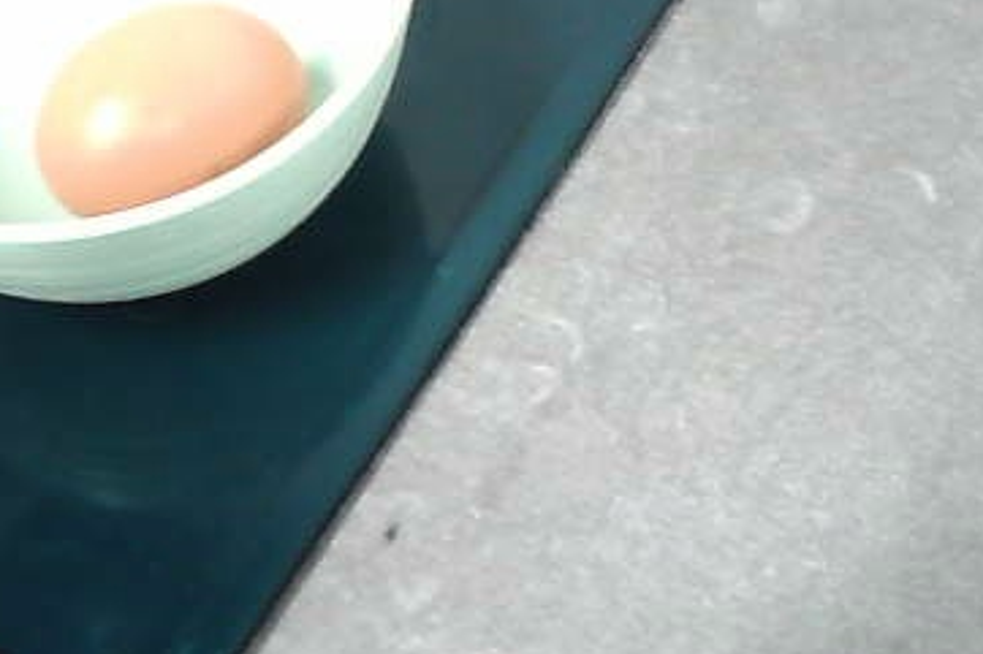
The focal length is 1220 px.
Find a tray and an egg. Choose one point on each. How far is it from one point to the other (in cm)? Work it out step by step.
Tray: pixel (47, 508), depth ≈ 25.1 cm
Egg: pixel (175, 96), depth ≈ 24.2 cm
Difference across the image ≈ 8.6 cm
Depth difference = 25.1 - 24.2 = 0.9 cm
Straight-line distance = sqrt(difference across the image^2 + depth difference^2) = sqrt(8.6^2 + 0.9^2) = 8.6 cm
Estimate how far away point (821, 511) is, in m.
0.248
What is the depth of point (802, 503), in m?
0.249
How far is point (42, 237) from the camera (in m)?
0.206
